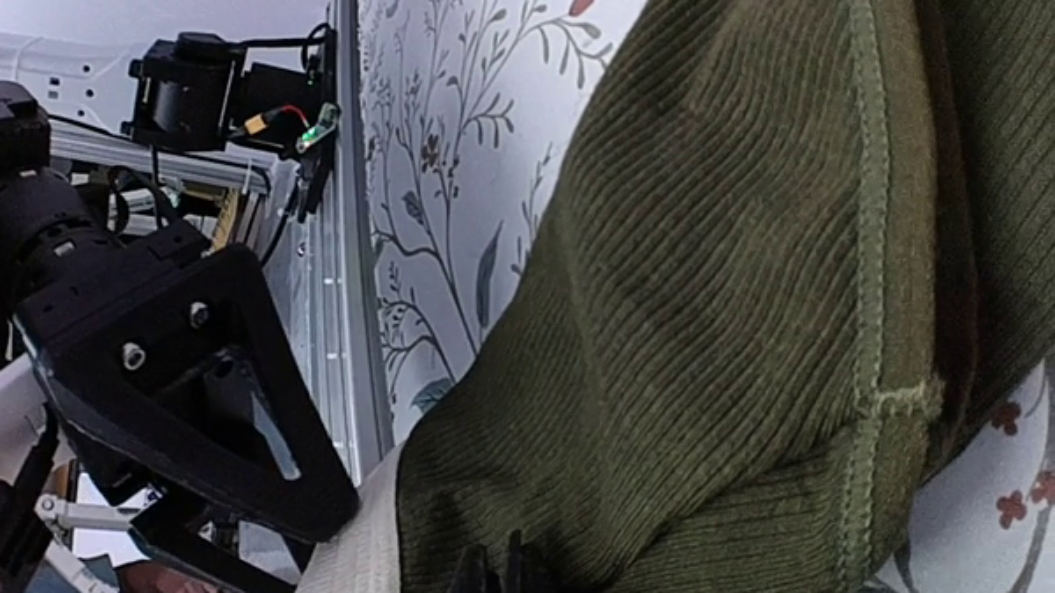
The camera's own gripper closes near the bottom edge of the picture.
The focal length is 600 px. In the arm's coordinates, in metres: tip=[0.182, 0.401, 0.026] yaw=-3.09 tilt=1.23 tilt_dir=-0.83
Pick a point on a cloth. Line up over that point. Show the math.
Cloth: pixel (783, 294)
Going straight down, the gripper lands at: (606, 553)
Gap right in the image ≈ 0.055 m
Gap up in the image ≈ 0.033 m
Image right, in the arm's axes = (cos(yaw), sin(yaw)) = (cos(-3.09), sin(-3.09)) = (-0.999, -0.052)
Image up, in the arm's axes = (-sin(yaw), cos(yaw)) = (0.052, -0.999)
Move = gap right × image right + gap up × image up = 0.055 × (-0.999, -0.052) + 0.033 × (0.052, -0.999) = (-0.053, -0.036) m
Target = tip + move = (0.182, 0.401) + (-0.053, -0.036) = (0.129, 0.365) m
Length of the move = √((-0.053)² + (-0.036)²) = 0.064 m
Lined up to begin with (within 0.02 m)? 0.064 ≥ 0.02, so no
